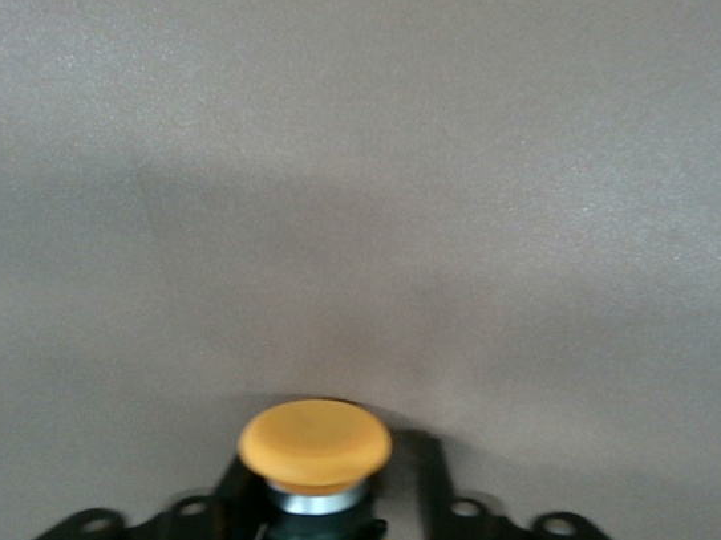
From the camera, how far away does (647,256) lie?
139 mm

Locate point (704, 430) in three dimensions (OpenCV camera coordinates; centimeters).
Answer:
(10.0, 4.7, 14.4)

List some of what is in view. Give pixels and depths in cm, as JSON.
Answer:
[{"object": "button", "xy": [314, 445], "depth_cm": 12.8}]

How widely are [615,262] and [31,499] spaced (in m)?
0.19

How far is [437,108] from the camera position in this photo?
0.14m

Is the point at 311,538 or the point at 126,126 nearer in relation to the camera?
the point at 311,538

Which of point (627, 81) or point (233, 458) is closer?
point (627, 81)

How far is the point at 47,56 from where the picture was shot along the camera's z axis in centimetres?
14.5

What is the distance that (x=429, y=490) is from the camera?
0.415 feet

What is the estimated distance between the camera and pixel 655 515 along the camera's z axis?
148 millimetres

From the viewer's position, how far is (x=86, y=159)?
148 millimetres

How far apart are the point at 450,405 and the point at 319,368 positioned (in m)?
0.04

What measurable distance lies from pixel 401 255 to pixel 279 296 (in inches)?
1.45

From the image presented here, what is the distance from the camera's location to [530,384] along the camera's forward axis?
14.6cm

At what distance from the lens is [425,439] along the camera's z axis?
0.15 m

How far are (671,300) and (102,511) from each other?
153mm

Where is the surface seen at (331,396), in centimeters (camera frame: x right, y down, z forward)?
(-0.9, 3.7, 15.1)
